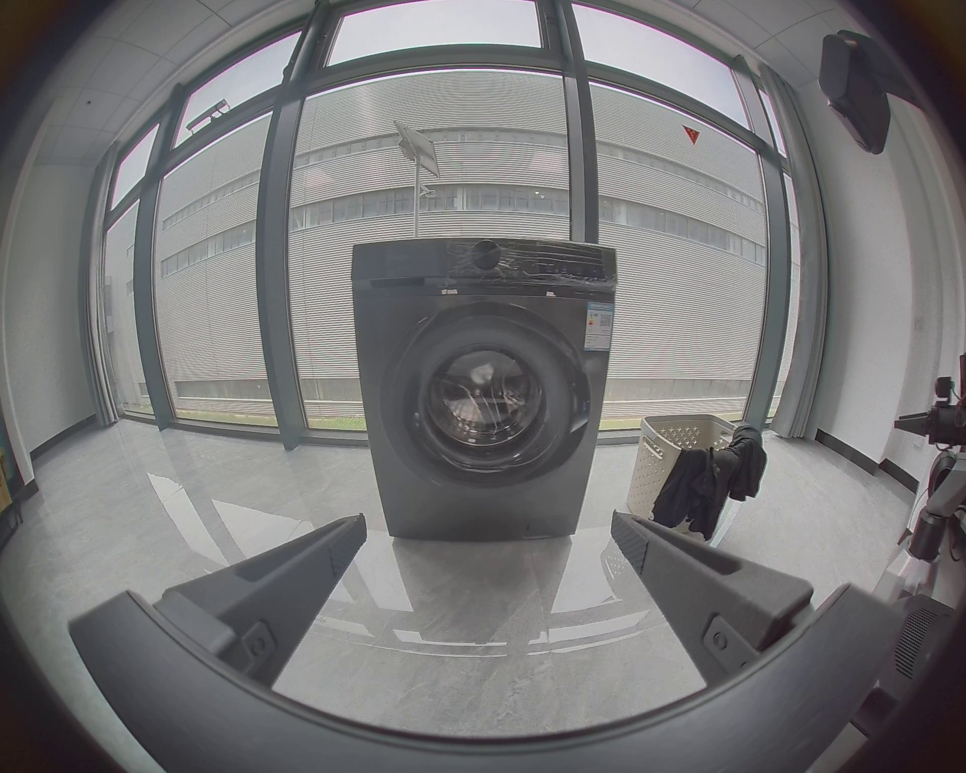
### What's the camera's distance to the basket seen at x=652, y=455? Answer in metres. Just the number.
0.716

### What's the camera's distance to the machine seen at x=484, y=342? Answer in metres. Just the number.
0.556

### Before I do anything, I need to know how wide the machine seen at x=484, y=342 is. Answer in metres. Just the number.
0.577

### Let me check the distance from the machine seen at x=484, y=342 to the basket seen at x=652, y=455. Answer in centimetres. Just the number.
63.2

